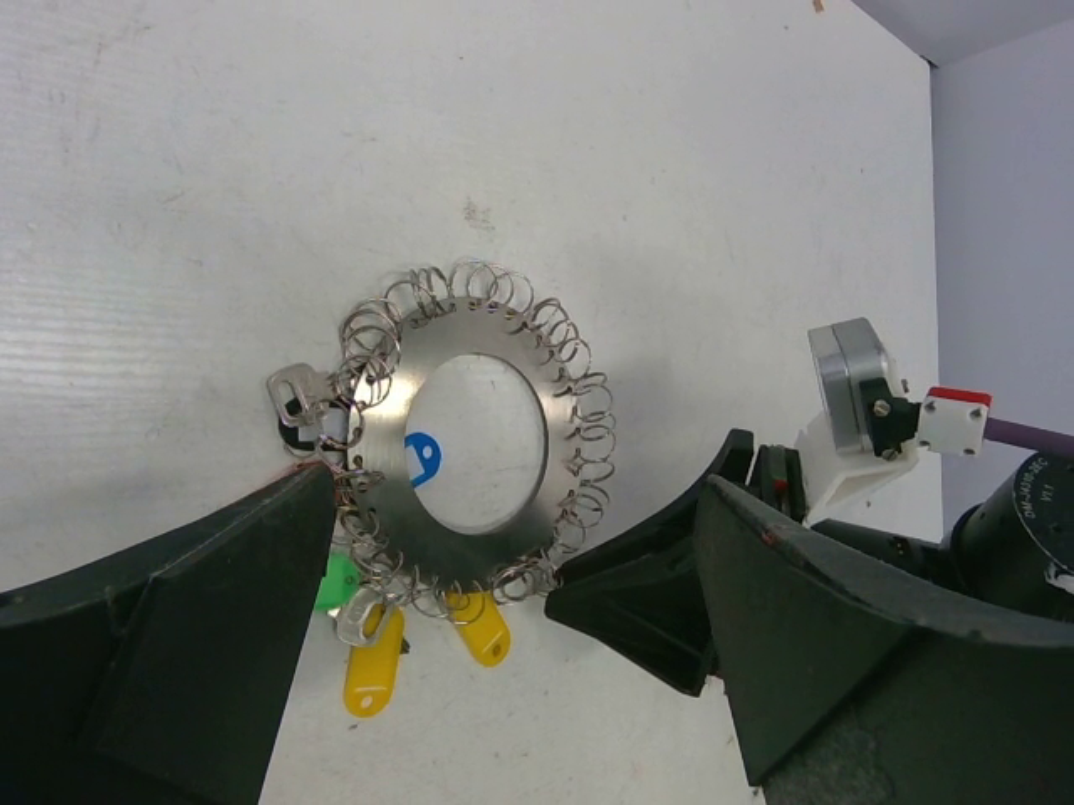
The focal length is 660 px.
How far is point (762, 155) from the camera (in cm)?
48.9
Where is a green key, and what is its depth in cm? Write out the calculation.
Pixel: (341, 579)
Endpoints: (331, 607), (347, 559)
Span in pixels = √((347 - 331)² + (607 - 559)²) = 51 px
Actual span ≈ 2.0 cm
Distance from the camera = focal length × actual span / span in pixels = 660 × 2.0 / 51 = 25.9 cm
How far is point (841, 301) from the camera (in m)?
0.569
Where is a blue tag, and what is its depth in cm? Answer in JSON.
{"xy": [427, 451], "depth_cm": 30.0}
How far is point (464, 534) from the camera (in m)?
0.310
